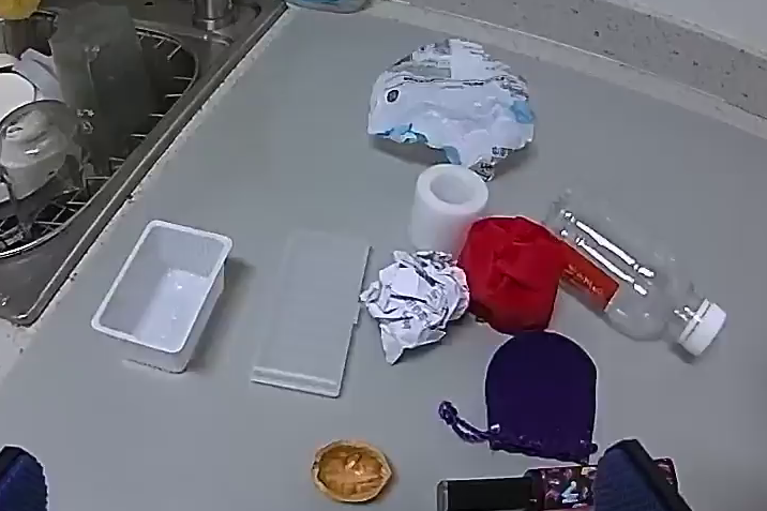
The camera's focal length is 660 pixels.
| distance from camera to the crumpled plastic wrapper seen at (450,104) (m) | 0.433 |
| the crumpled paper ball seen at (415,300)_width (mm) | 55 |
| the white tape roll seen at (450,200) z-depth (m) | 0.402 |
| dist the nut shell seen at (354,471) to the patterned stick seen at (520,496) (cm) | 8.4 |
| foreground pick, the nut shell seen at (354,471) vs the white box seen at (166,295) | nut shell |
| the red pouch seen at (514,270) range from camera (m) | 0.339 |
